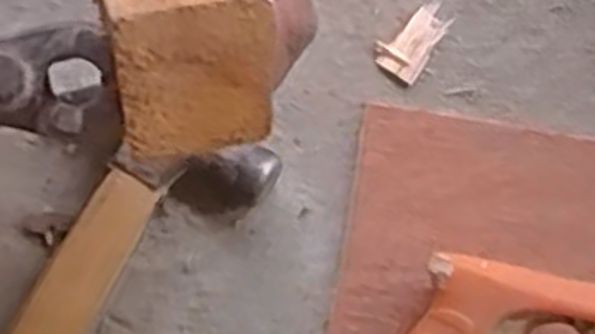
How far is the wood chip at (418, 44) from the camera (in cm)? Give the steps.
Edges: (438, 3), (385, 73)
Real size ≈ 3.9 cm
Size in the image = √((438 - 385)² + (73 - 3)²) = 88 px
Focal length ≈ 1010 px
Depth = focal length · real size / size in the image = 1010 · 3.9 / 88 = 44.8 cm
